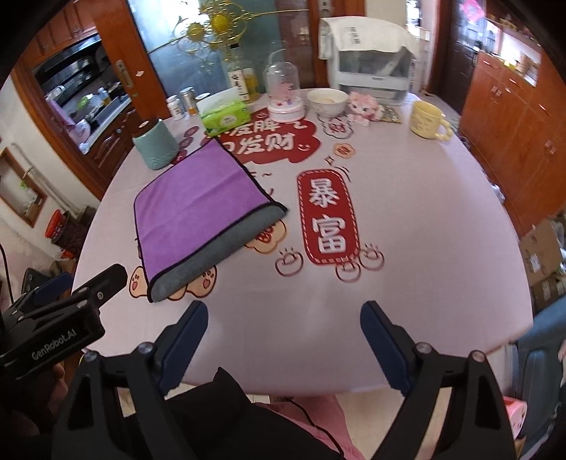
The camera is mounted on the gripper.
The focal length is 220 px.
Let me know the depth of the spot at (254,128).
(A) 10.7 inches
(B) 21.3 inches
B
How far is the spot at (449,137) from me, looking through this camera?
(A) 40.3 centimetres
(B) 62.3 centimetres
A
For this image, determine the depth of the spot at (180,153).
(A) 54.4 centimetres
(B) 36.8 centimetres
A
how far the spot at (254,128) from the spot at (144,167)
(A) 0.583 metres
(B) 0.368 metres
B
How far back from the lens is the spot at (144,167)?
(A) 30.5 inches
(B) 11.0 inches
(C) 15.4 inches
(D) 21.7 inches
D
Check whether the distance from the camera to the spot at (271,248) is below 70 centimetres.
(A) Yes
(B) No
A
